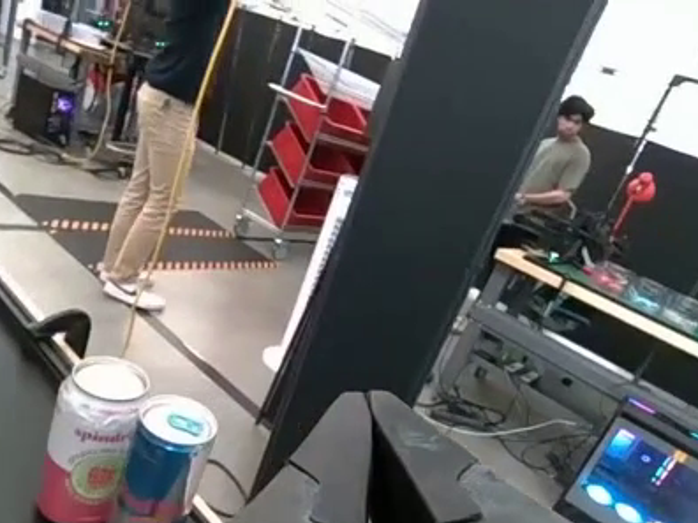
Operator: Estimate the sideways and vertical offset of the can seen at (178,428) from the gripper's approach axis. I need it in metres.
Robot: Move the gripper 0.095 metres to the left and 0.143 metres down.
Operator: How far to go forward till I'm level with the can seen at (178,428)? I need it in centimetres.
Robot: About 23.3 centimetres.
